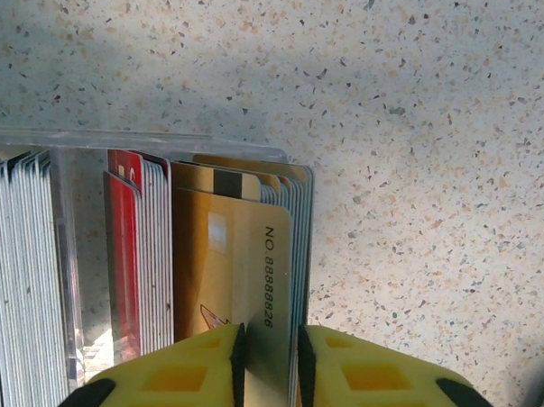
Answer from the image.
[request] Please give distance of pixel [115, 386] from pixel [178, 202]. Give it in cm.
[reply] 5.4 cm
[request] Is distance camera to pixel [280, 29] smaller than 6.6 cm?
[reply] no
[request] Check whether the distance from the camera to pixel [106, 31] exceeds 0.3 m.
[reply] no
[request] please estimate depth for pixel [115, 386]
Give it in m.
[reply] 0.061 m
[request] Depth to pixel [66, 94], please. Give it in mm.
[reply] 145 mm
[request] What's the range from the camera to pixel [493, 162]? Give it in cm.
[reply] 17.2 cm
